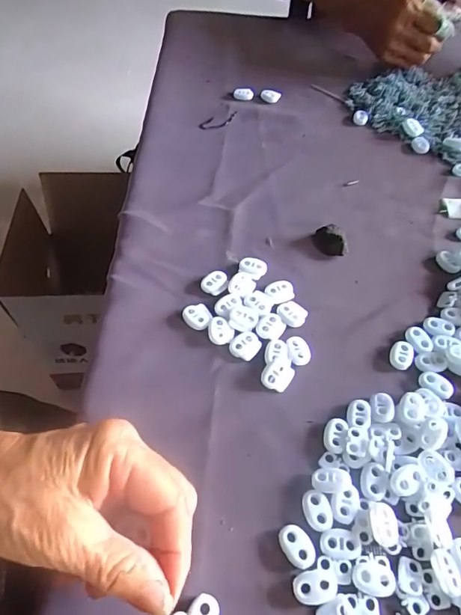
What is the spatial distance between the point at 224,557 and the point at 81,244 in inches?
27.52

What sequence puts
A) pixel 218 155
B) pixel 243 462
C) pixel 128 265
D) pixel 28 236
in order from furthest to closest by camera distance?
pixel 28 236 > pixel 218 155 > pixel 128 265 > pixel 243 462

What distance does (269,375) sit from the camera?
304 mm

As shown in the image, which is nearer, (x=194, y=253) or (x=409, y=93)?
(x=194, y=253)

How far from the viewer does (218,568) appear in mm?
243

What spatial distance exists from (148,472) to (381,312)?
22.5cm

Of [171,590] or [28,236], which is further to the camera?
[28,236]

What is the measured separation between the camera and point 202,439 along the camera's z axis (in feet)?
0.94

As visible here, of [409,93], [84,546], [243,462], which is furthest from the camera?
[409,93]

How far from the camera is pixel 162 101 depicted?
1.685 feet

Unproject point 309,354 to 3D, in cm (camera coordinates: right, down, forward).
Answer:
(5.6, 3.3, 31.7)

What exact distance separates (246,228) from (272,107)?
196mm

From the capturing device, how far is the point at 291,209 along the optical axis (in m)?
0.41

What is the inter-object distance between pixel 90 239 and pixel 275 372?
630 mm

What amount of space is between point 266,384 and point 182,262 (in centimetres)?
13.0

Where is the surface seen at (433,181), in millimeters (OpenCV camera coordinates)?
(198, -123, 432)

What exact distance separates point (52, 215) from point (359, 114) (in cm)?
56.4

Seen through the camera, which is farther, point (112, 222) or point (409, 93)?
point (112, 222)

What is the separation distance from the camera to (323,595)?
0.23 meters

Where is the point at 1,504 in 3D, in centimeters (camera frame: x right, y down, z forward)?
(-9.4, 8.1, 18.4)

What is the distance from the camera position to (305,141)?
474mm

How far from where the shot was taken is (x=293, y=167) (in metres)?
0.45

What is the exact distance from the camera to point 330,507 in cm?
25.8
